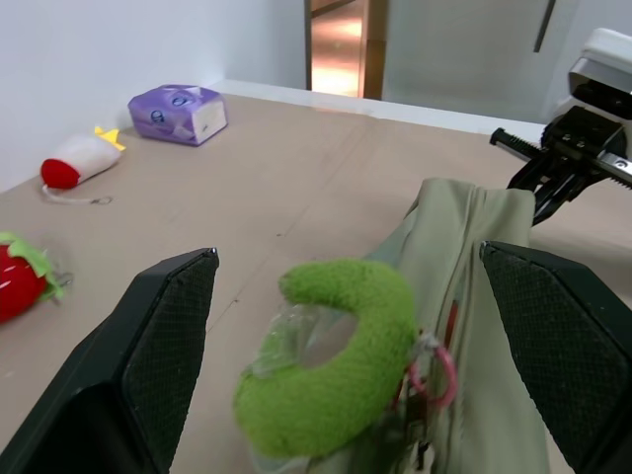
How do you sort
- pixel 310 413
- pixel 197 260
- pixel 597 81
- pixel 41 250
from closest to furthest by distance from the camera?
pixel 197 260 < pixel 310 413 < pixel 597 81 < pixel 41 250

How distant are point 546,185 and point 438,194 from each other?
0.108m

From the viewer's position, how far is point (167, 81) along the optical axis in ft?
2.380

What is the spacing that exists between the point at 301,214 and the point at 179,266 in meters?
0.378

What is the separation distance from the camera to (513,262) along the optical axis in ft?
0.291

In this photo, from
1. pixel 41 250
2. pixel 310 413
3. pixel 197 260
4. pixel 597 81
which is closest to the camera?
pixel 197 260

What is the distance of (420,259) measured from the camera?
184 millimetres

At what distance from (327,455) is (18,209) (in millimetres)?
520

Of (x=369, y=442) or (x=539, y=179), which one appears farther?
(x=539, y=179)

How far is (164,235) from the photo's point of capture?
42.9 centimetres

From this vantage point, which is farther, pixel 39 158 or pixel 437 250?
pixel 39 158

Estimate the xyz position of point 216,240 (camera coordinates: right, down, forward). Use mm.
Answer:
(-109, 4, 422)

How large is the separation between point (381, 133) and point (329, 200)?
225 mm

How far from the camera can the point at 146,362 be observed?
64 millimetres

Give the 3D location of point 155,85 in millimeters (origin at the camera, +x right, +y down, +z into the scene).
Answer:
(-294, -274, 702)

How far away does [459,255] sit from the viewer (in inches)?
7.50

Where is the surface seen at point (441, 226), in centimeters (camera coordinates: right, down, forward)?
(6.4, -0.5, 20.2)

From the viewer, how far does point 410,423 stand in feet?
0.437

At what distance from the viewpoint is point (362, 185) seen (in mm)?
516

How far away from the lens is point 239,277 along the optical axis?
37.7cm

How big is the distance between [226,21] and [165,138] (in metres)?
0.395

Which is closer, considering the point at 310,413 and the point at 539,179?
the point at 310,413
